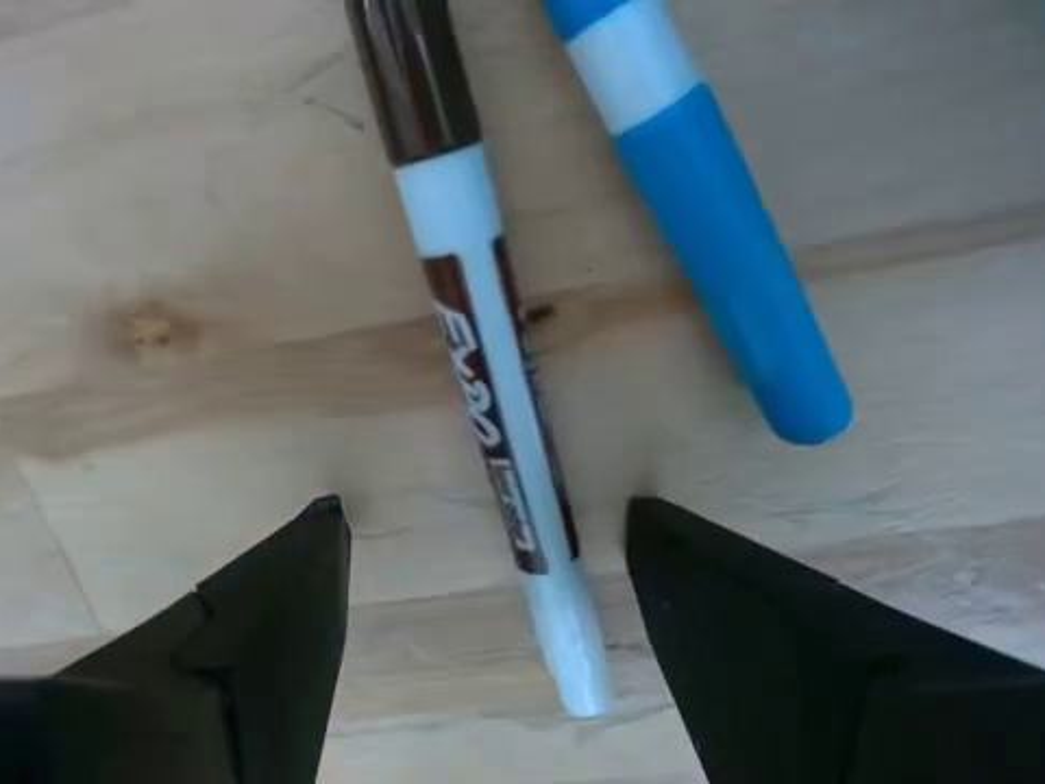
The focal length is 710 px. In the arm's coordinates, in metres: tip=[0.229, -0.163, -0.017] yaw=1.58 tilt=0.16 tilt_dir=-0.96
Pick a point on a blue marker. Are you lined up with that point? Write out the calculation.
Blue marker: pixel (708, 240)
Where the gripper would land: (484, 522)
Gap right in the image ≈ 0.024 m
Gap up in the image ≈ 0.046 m
Image right, in the arm's axes = (cos(yaw), sin(yaw)) = (cos(1.58), sin(1.58)) = (-0.009, 1.000)
Image up, in the arm's axes = (-sin(yaw), cos(yaw)) = (-1.000, -0.009)
Move = gap right × image right + gap up × image up = 0.024 × (-0.009, 1.000) + 0.046 × (-1.000, -0.009) = (-0.046, 0.024) m
Target = tip + move = (0.229, -0.163) + (-0.046, 0.024) = (0.183, -0.139) m
Distance to move = √((-0.046)² + 0.024²) = 0.052 m
Lined up (within 0.02 m)? 0.052 ≥ 0.02, so no
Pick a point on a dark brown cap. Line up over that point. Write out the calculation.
Dark brown cap: pixel (416, 83)
Where the gripper would land: (484, 522)
Gap right in the image ≈ -0.009 m
Gap up in the image ≈ 0.062 m
Image right, in the arm's axes = (cos(yaw), sin(yaw)) = (cos(1.58), sin(1.58)) = (-0.009, 1.000)
Image up, in the arm's axes = (-sin(yaw), cos(yaw)) = (-1.000, -0.009)
Move = gap right × image right + gap up × image up = -0.009 × (-0.009, 1.000) + 0.062 × (-1.000, -0.009) = (-0.062, -0.010) m
Target = tip + move = (0.229, -0.163) + (-0.062, -0.010) = (0.167, -0.173) m
Distance to move = √((-0.062)² + (-0.010)²) = 0.063 m
Lined up to begin with (within 0.02 m)? 0.063 ≥ 0.02, so no
